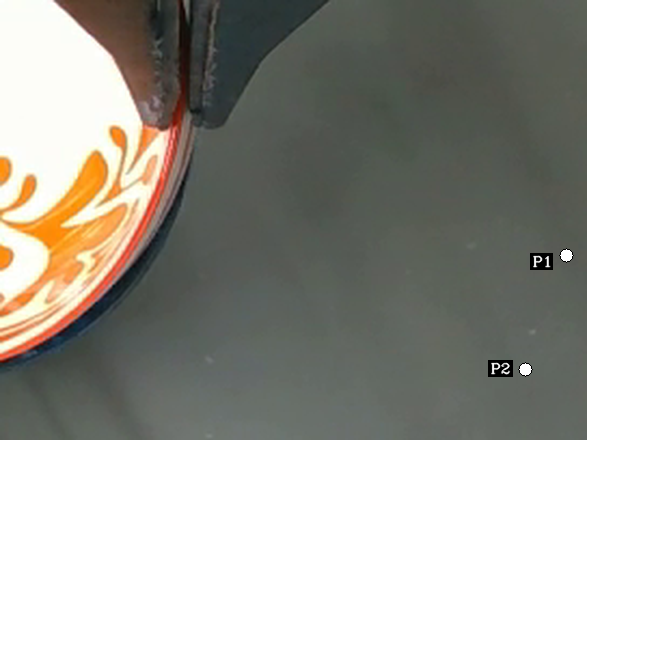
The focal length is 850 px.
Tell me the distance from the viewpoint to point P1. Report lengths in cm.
26.1 cm
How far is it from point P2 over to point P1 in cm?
3.6 cm
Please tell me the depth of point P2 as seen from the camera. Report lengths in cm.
26.0 cm
